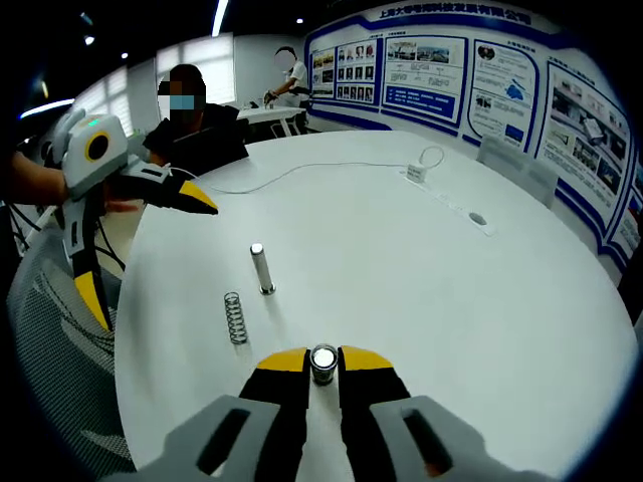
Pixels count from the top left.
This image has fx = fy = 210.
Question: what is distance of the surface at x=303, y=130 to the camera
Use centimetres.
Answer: 243.0 centimeters

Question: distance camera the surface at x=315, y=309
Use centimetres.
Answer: 19.6 centimeters

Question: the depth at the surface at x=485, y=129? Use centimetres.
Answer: 130.0 centimeters

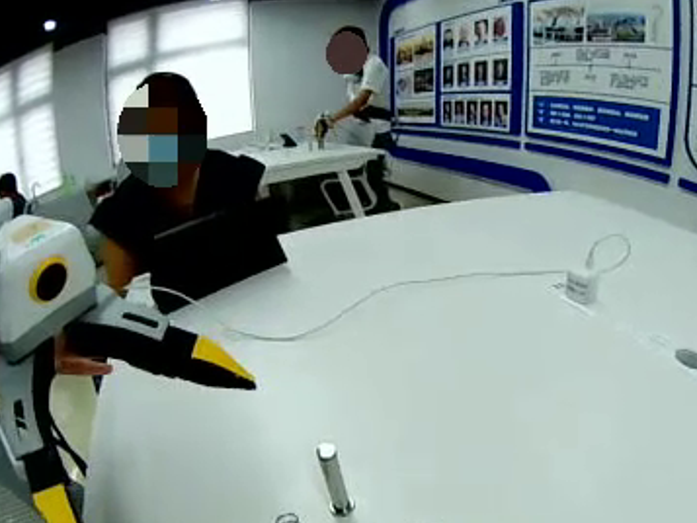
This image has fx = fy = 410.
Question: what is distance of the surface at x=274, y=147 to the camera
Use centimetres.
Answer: 356.1 centimeters

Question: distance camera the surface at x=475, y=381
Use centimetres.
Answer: 34.3 centimeters

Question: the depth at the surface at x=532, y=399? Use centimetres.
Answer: 31.0 centimeters

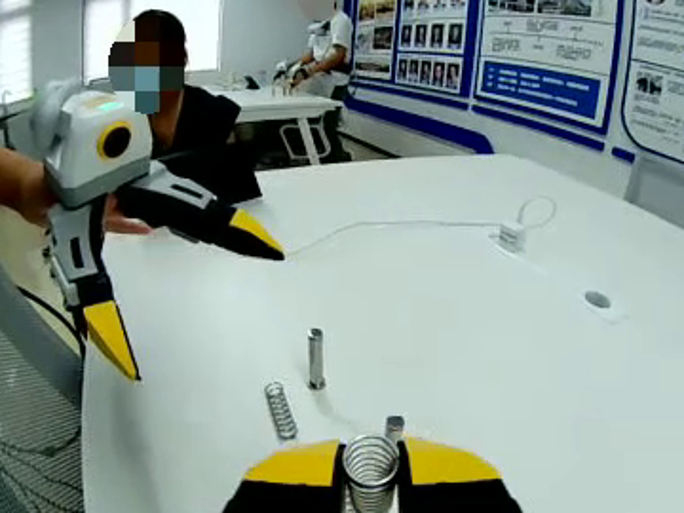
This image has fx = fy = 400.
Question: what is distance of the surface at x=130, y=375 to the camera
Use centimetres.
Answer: 18.7 centimeters

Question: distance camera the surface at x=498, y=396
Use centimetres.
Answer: 32.0 centimeters

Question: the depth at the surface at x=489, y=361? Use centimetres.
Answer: 36.2 centimeters

